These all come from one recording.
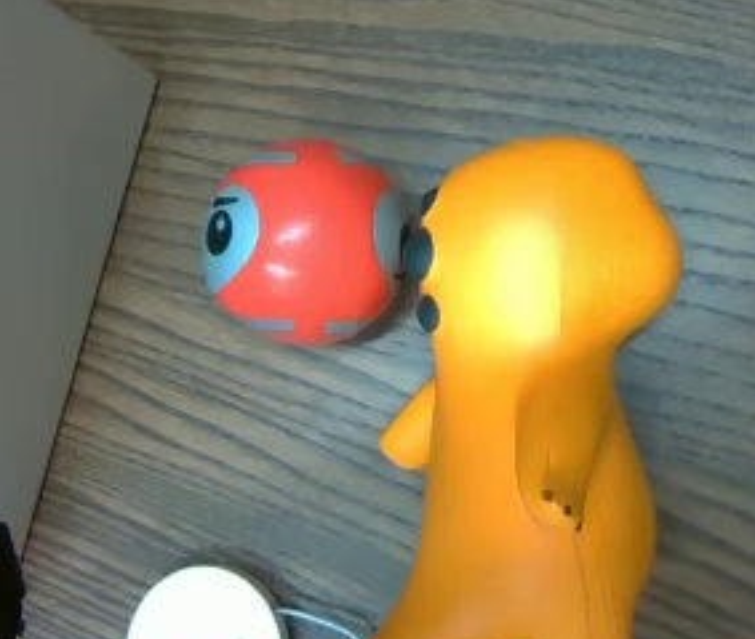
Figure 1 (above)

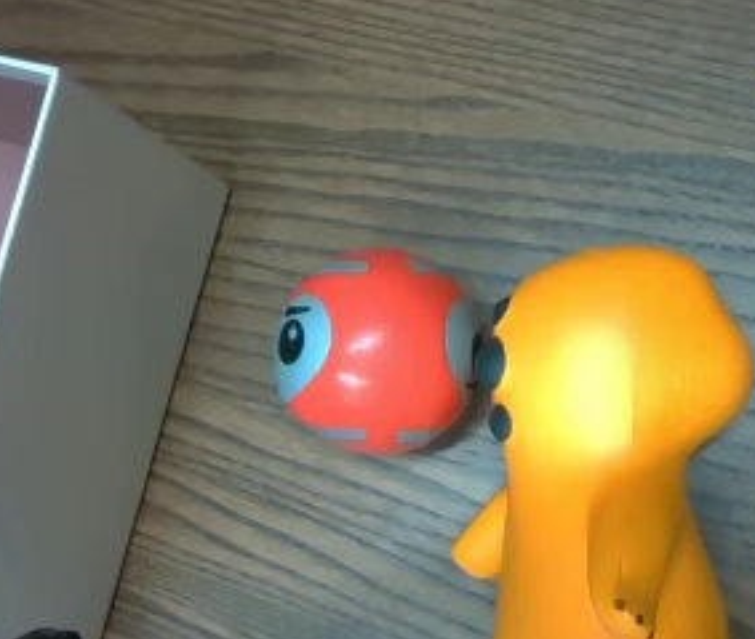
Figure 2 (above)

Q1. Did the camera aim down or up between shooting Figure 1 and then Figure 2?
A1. up

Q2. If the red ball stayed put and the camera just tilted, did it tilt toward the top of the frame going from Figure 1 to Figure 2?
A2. yes

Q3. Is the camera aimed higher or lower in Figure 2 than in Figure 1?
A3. higher

